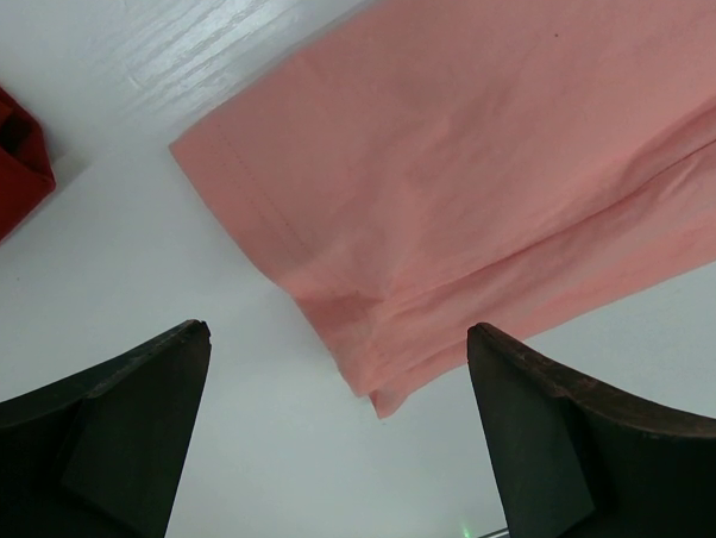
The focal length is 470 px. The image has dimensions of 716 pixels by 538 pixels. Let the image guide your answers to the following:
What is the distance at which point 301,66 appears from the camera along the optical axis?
0.600ft

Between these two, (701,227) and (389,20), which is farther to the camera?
(701,227)

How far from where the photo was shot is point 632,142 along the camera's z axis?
0.20 meters

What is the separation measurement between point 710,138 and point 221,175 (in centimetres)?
21.1

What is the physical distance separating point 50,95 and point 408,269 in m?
0.17

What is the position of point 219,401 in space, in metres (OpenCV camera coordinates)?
(-0.084, 0.080, 0.279)

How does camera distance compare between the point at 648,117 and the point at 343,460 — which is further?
the point at 343,460

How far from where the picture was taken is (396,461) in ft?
1.05

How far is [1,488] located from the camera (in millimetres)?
62

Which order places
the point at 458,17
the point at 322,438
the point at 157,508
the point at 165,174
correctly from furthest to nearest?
the point at 322,438, the point at 165,174, the point at 458,17, the point at 157,508

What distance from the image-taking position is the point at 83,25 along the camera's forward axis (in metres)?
0.17

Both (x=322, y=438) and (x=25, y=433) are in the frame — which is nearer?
(x=25, y=433)

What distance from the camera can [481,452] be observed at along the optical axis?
319 mm

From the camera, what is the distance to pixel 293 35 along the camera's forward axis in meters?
0.18

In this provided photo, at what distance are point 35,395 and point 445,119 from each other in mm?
169

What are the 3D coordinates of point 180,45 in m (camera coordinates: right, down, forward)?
(-0.069, -0.086, 0.179)

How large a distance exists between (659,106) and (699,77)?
17 mm

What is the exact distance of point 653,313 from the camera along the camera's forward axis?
26.2cm

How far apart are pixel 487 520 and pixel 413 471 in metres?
0.10

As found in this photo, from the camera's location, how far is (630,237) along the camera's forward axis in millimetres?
224

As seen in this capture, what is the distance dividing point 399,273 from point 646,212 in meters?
0.12

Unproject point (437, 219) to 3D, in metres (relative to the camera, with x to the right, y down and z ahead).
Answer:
(0.036, -0.023, 0.215)

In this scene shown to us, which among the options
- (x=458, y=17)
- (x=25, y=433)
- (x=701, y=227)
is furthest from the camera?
(x=701, y=227)
